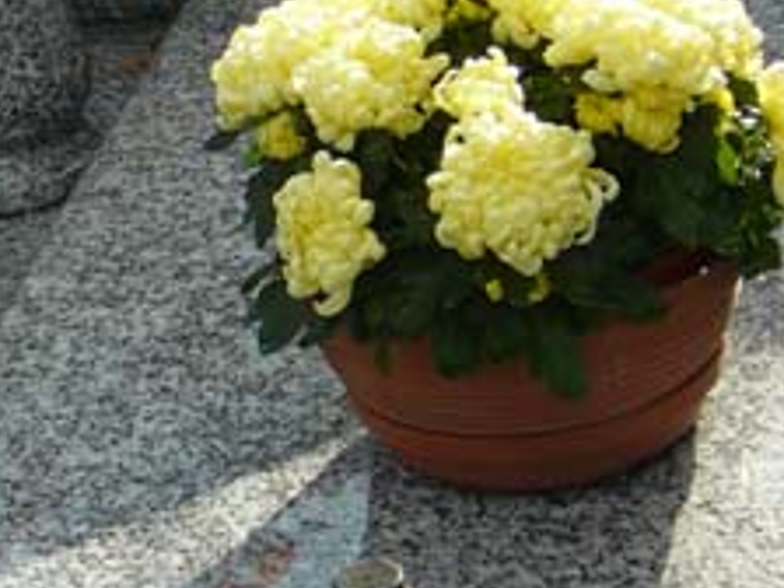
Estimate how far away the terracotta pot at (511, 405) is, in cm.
194.4
